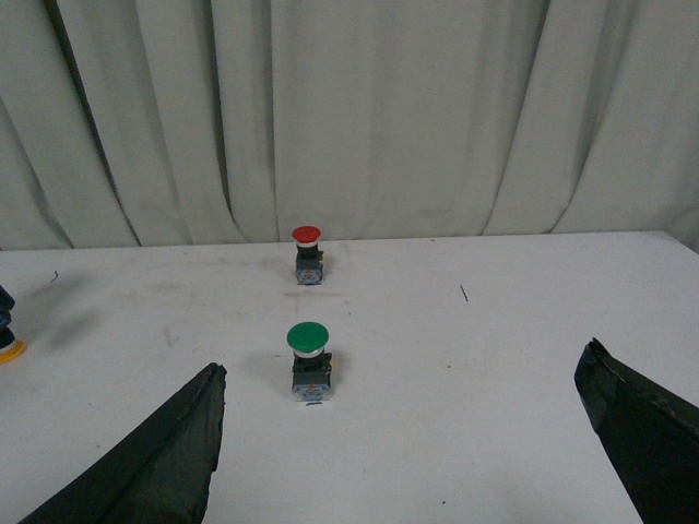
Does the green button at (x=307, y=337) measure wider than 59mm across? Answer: No
